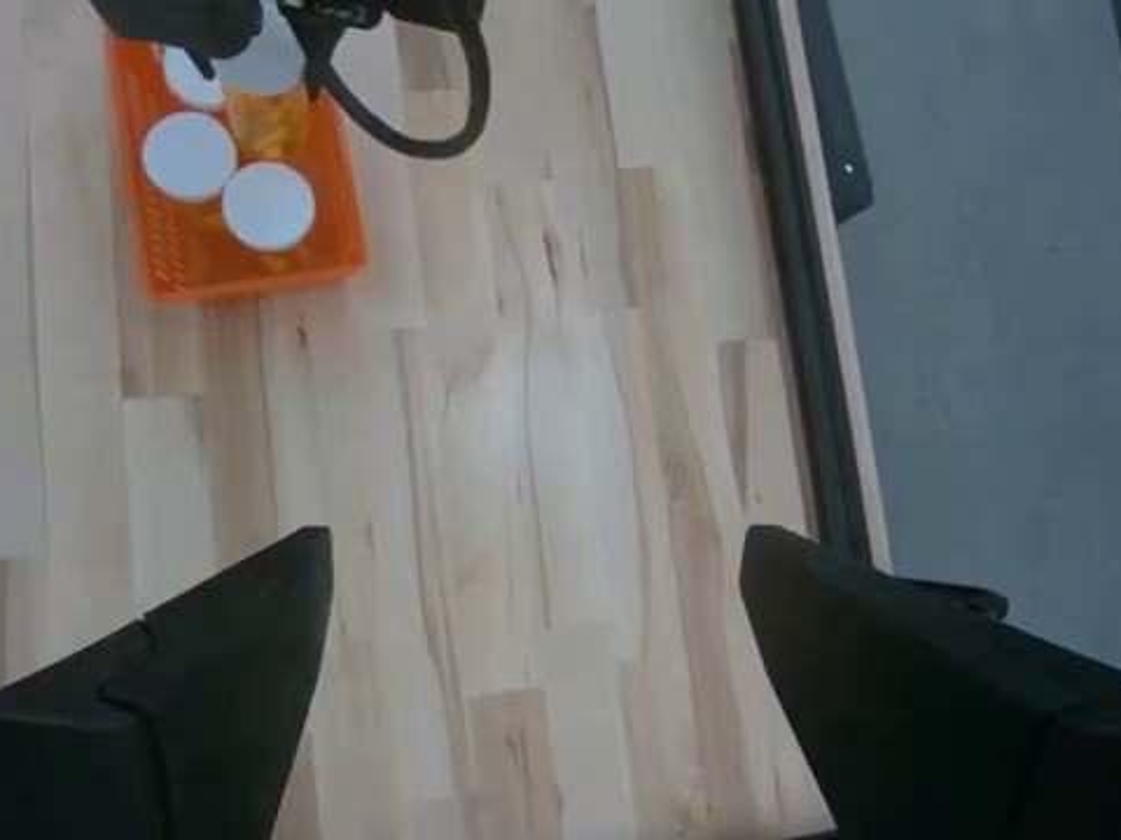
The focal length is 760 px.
The estimated distance from the white cap at (x=269, y=197) to the orange basket at (x=197, y=267) is 8.3 centimeters.
The estimated depth of the small pill bottle at (x=260, y=73) from the camera is 32.1 centimeters.
For the white cap at (x=269, y=197), the width is 4.4 centimeters.
